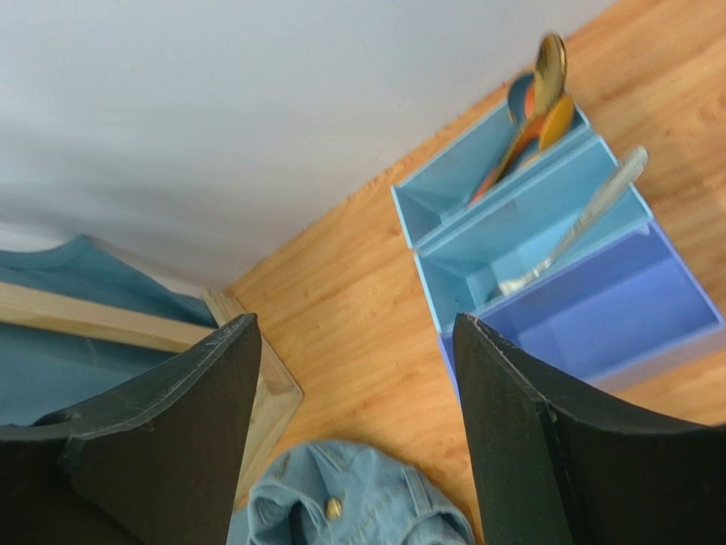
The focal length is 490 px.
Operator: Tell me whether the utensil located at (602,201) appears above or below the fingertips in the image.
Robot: Above.
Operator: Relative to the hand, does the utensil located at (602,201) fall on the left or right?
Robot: Right.
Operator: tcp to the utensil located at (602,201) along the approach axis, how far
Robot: Approximately 0.159 m.
